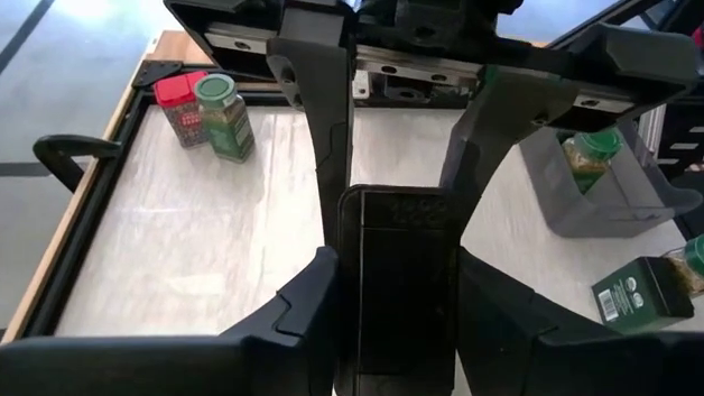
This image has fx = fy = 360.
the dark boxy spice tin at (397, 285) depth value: 89 millimetres
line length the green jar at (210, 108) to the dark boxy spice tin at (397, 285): 379 millimetres
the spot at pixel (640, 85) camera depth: 125 millimetres
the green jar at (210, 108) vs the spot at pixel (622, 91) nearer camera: The spot at pixel (622, 91)
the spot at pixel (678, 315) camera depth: 311 millimetres
